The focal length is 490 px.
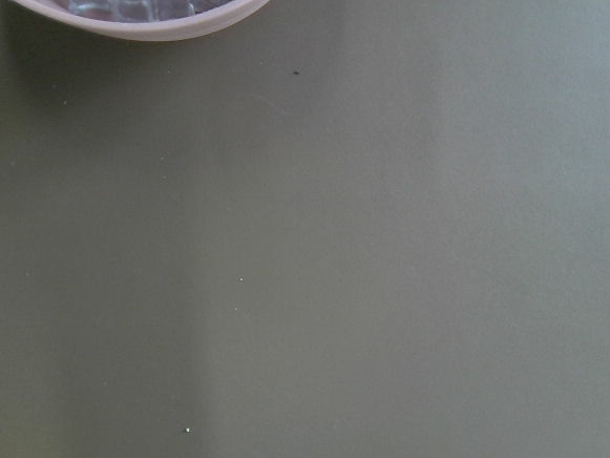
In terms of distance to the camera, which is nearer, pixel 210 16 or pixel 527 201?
pixel 210 16

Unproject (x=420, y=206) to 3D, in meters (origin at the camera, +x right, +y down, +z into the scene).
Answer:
(0.075, -0.015, 0.316)

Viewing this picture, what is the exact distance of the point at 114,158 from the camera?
300mm

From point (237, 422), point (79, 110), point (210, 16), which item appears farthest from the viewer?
point (237, 422)

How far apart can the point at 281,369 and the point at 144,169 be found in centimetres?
15.5

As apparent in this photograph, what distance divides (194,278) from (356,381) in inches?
4.93

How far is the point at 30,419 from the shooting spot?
307 mm

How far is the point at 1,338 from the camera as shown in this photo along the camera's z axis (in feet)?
0.992

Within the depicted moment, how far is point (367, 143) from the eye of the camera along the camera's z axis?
0.311 metres

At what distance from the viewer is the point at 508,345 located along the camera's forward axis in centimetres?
32.7

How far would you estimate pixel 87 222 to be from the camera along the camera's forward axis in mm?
301

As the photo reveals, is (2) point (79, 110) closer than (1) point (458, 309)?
Yes

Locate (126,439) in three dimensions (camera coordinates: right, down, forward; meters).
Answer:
(-0.115, 0.136, 0.313)

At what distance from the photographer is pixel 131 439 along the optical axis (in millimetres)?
313

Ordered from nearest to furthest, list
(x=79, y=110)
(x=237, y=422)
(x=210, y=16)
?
(x=210, y=16)
(x=79, y=110)
(x=237, y=422)

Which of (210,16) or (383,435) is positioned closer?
(210,16)

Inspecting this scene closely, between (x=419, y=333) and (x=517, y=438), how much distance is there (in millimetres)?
100

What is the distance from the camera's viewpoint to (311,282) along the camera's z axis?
314mm

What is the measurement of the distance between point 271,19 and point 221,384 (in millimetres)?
235

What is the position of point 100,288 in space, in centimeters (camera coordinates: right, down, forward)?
(-12.9, 3.7, 30.5)

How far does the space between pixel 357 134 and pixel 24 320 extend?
0.791ft

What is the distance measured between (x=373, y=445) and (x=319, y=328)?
8.8 centimetres

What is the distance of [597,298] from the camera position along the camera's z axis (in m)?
0.329
